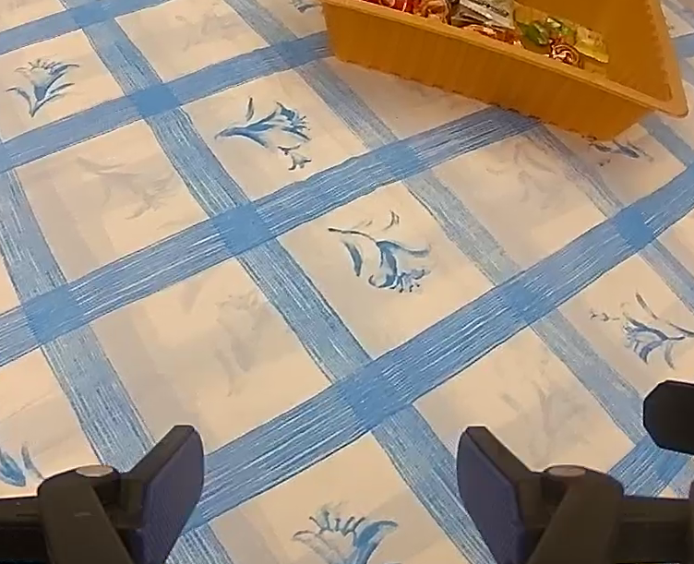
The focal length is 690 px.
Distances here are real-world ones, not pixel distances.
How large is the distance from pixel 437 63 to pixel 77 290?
0.278 m

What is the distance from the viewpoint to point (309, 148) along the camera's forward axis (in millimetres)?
420

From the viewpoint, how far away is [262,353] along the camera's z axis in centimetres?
33.6

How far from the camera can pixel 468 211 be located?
0.414m

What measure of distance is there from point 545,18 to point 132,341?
455 millimetres

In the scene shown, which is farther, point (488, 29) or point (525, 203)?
point (488, 29)

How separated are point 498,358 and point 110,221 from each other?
22.4 centimetres

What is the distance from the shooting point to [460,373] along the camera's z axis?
13.69 inches

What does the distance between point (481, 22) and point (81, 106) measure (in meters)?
0.303

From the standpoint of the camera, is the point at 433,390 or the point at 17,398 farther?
the point at 433,390

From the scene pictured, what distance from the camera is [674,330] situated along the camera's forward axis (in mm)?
389

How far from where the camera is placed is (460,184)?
16.75 inches

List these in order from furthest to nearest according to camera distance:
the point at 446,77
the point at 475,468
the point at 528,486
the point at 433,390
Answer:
the point at 446,77 > the point at 433,390 > the point at 475,468 > the point at 528,486

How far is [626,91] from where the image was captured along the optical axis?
0.413m

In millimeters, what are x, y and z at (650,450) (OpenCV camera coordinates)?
(163, 91, 337)

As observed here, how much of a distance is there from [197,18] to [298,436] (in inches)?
12.92

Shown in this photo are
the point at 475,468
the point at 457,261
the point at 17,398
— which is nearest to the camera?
the point at 475,468

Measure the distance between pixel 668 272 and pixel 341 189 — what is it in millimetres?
220

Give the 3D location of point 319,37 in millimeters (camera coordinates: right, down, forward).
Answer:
(-20, -182, 490)

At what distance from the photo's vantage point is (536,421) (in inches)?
13.33

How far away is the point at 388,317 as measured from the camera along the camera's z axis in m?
0.360

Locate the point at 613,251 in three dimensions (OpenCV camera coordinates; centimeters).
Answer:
(17.0, -1.9, 41.7)

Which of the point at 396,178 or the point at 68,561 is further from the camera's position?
the point at 396,178
